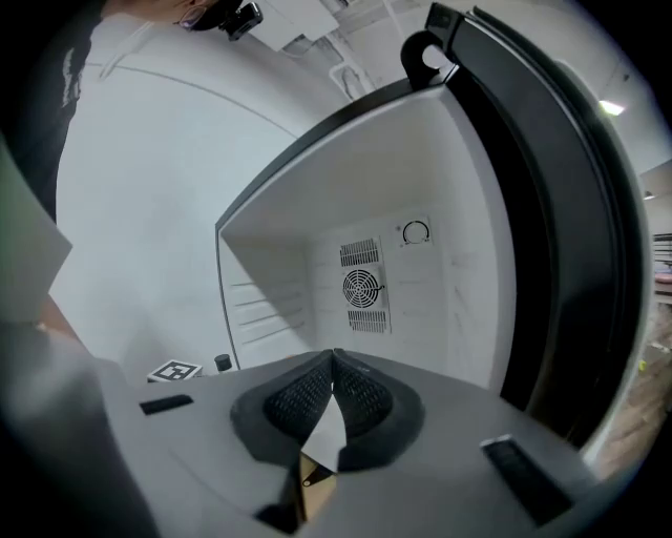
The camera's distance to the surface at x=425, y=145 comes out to 98 mm.
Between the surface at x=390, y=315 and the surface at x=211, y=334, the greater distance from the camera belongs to the surface at x=211, y=334.
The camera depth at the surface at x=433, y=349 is 240 mm.
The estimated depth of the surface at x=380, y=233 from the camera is 285 mm.
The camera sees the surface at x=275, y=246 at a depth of 344 mm.
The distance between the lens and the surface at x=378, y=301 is 297 mm.
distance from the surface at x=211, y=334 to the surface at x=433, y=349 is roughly 653 mm
